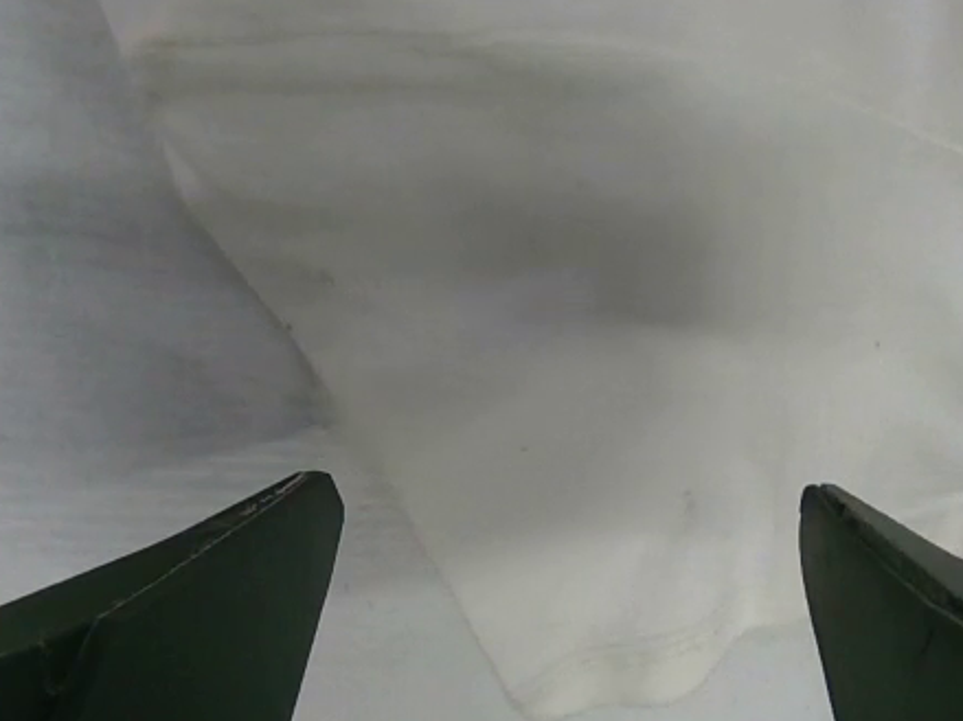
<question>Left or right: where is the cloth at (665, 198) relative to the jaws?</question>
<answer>Relative to the end effector, the cloth at (665, 198) falls on the right.</answer>
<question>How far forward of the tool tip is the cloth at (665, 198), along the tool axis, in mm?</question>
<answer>The cloth at (665, 198) lies ahead of the gripper tips, along the gripper axis, by 53 millimeters.</answer>
